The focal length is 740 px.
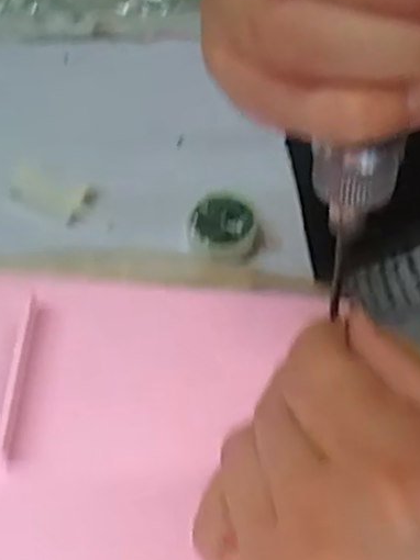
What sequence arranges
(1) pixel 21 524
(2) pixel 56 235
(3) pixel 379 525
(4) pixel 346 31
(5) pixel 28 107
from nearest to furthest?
1. (4) pixel 346 31
2. (3) pixel 379 525
3. (1) pixel 21 524
4. (2) pixel 56 235
5. (5) pixel 28 107

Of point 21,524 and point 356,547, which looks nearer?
point 356,547

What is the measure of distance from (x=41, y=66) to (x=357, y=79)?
0.981 ft

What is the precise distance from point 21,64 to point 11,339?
0.218m

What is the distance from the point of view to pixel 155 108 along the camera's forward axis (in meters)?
0.408

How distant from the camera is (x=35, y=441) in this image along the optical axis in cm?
24.8

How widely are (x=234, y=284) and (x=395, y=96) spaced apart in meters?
0.153

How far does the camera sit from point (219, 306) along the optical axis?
28.6 cm

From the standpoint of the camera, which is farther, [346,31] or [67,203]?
[67,203]

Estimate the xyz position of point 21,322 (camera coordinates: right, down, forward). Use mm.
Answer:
(-65, 14, 254)

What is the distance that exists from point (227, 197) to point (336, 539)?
0.680 ft

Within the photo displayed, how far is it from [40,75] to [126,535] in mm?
267

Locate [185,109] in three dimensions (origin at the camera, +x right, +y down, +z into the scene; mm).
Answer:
(-14, -97, 408)

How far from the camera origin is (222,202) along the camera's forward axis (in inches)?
13.95

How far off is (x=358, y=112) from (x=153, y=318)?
14.1 cm

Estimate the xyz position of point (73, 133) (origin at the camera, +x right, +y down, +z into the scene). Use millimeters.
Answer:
(-74, -79, 389)

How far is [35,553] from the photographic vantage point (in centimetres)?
23.1

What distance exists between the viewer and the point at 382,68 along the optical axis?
0.496 ft

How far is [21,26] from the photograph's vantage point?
1.420 ft

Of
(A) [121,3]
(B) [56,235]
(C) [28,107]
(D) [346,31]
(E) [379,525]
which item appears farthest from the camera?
(A) [121,3]

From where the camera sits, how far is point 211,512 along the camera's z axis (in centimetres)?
22.3

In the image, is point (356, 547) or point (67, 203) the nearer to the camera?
point (356, 547)

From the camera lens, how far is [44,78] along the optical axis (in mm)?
406
